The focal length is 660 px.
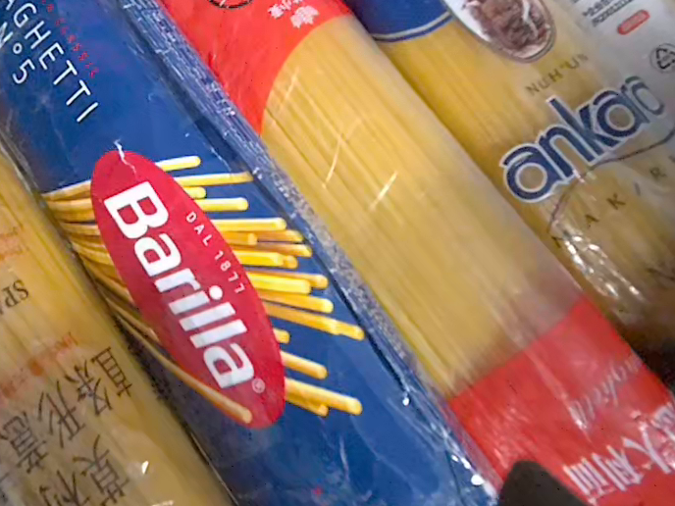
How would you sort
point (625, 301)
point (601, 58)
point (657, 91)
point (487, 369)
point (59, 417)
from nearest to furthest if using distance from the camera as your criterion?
point (59, 417) < point (487, 369) < point (625, 301) < point (601, 58) < point (657, 91)

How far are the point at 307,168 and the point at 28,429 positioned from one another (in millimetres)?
114

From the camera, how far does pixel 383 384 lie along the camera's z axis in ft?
0.621

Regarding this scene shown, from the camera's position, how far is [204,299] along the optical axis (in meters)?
0.186

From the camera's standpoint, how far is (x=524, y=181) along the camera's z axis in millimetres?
248

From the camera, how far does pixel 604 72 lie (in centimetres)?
26.3

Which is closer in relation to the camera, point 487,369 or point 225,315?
point 225,315

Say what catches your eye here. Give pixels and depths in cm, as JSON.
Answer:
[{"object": "dark blue Barilla pack", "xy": [186, 286], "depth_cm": 18.7}]

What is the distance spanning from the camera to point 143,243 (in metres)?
0.188

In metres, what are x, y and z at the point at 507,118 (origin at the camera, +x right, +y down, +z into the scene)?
(0.057, -0.046, 0.249)

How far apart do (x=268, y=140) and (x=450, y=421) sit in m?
0.096

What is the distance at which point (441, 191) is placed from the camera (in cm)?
23.6

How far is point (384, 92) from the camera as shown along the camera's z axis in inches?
9.48

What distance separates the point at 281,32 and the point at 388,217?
0.069 metres

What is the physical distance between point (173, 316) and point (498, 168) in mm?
125

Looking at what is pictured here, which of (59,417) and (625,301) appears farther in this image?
(625,301)

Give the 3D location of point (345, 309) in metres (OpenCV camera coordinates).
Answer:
(0.000, 0.013, 0.191)

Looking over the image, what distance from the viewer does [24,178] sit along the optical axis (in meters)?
0.201
